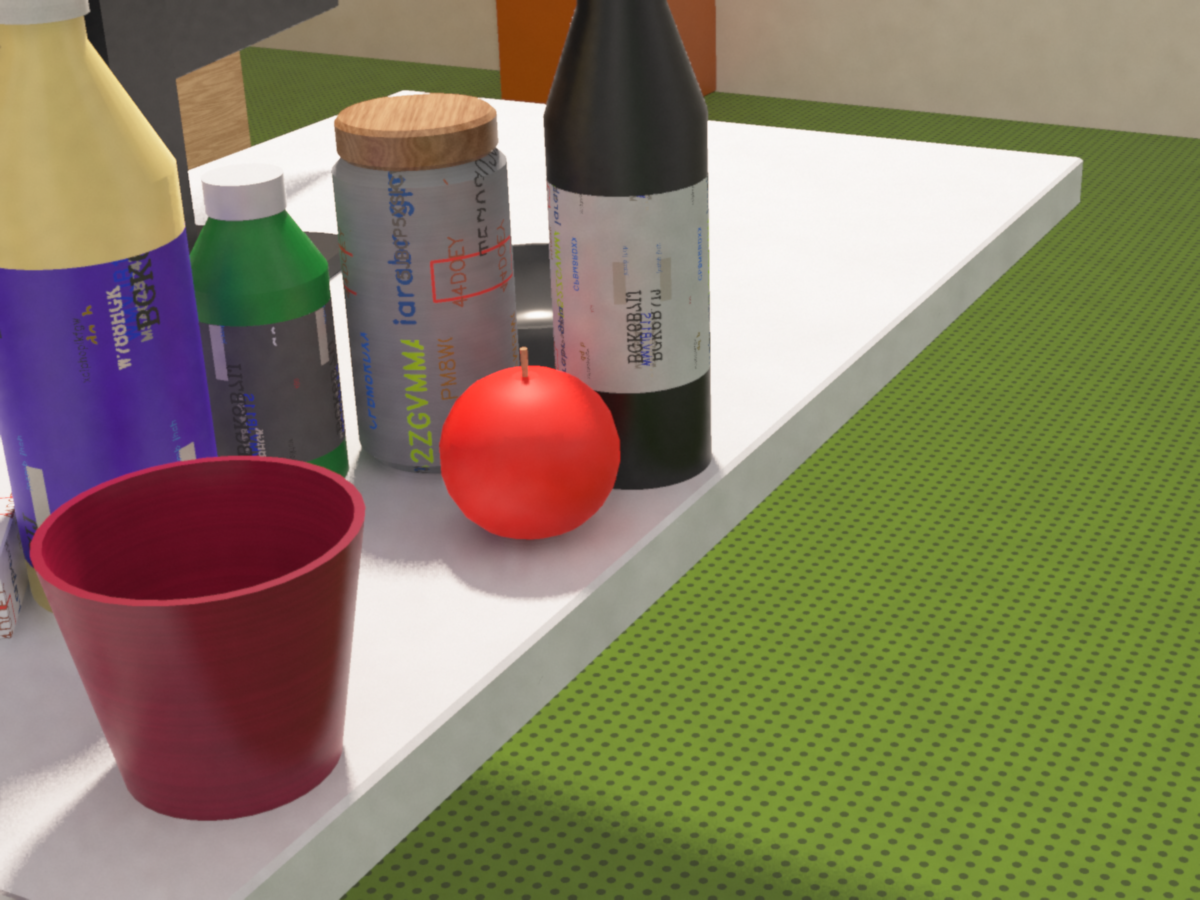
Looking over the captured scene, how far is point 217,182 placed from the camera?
0.637 metres

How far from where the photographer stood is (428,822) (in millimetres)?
1525

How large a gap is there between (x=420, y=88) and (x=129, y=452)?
364.6 cm

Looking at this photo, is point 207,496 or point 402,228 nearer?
point 207,496

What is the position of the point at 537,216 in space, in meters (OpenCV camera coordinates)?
(-0.035, -0.132, 0.999)

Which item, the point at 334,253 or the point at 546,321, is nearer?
the point at 546,321

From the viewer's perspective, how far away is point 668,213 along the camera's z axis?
2.063 feet

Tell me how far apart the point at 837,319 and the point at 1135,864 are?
0.796 m

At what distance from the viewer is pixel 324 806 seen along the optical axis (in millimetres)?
493

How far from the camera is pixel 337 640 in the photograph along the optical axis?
484 millimetres

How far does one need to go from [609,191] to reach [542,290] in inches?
8.65

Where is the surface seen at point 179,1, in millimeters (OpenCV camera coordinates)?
(-214, -228, 897)

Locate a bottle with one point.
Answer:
(266, 324)

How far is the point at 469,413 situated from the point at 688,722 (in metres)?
1.080

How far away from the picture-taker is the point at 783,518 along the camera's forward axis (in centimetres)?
202.8

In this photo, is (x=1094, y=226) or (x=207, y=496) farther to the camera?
(x=1094, y=226)

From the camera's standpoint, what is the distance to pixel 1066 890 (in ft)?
4.630

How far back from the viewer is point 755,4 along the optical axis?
12.599 feet
